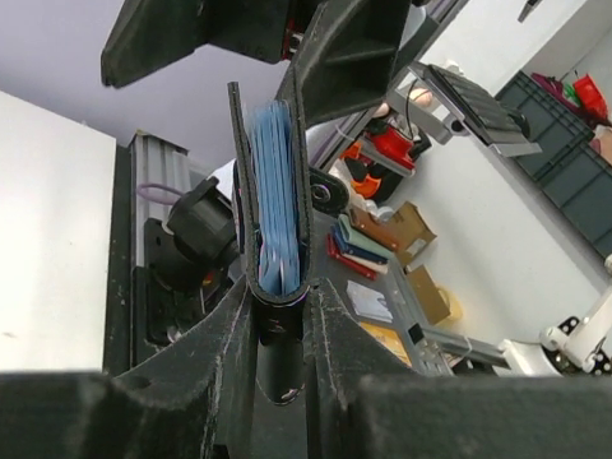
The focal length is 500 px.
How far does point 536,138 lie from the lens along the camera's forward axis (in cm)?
252.4

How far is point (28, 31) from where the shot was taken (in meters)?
0.669

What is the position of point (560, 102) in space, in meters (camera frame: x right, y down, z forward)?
(1.282, -0.639, 2.474)

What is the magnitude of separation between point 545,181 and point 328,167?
1.906 meters

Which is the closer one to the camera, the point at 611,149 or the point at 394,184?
the point at 611,149

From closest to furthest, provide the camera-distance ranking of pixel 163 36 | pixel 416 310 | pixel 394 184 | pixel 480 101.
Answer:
pixel 163 36, pixel 480 101, pixel 416 310, pixel 394 184

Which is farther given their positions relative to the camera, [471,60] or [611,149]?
[471,60]

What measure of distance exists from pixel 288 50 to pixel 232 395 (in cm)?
19.0

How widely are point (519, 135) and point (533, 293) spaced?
171.4cm

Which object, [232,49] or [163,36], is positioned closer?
[163,36]

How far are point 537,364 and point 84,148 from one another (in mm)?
914

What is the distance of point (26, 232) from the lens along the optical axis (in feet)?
1.795

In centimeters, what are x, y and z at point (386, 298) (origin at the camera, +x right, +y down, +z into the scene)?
(15.2, 13.0, 93.5)

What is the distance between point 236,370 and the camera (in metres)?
0.092

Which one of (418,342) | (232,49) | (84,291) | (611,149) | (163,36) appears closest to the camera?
(163,36)

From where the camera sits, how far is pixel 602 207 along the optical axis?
2.188 meters

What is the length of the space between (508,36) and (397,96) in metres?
2.076

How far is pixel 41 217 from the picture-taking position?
0.574 metres

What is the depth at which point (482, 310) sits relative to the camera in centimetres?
253.7

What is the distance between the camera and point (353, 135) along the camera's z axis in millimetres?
868

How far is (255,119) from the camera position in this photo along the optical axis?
138mm

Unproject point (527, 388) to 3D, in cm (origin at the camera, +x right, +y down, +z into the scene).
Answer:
(1.5, 1.1, 3.3)

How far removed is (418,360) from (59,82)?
2.359 feet
